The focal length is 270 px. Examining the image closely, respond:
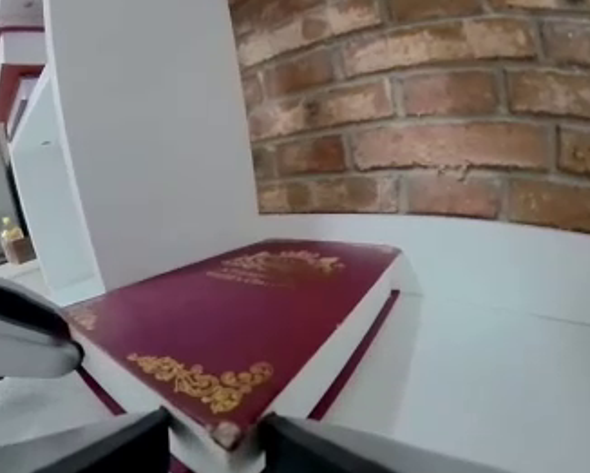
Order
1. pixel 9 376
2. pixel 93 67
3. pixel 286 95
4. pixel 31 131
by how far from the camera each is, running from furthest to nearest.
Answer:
pixel 286 95 → pixel 31 131 → pixel 93 67 → pixel 9 376

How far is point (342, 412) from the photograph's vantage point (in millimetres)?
144

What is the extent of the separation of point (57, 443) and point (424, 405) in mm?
184

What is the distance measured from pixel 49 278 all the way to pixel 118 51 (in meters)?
0.361

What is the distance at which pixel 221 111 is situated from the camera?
29.6cm

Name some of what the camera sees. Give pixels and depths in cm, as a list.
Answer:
- book (236,298): 16.0 cm

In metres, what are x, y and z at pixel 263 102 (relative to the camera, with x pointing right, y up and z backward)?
(-0.041, 0.208, -0.415)

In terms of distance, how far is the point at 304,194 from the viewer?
0.422 metres

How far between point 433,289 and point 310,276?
160mm

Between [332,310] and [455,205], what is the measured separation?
261mm

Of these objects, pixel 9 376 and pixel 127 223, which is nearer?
pixel 9 376

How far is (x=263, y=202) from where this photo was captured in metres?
0.461

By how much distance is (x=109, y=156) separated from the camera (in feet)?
0.599

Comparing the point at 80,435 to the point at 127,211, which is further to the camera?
the point at 127,211

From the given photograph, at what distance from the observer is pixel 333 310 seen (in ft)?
0.489

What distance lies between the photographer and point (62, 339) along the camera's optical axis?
126 mm

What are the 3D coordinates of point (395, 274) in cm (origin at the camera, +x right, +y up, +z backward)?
(11.0, -3.9, -29.9)

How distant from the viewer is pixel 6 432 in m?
0.090
